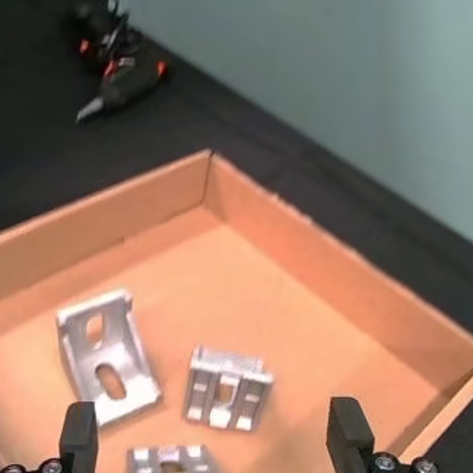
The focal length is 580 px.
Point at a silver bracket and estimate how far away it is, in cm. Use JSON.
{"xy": [104, 358], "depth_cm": 27.5}
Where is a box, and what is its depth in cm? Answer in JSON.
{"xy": [227, 270], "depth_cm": 34.7}
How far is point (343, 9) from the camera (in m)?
0.723
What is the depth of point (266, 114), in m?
0.498
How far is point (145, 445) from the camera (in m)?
0.255
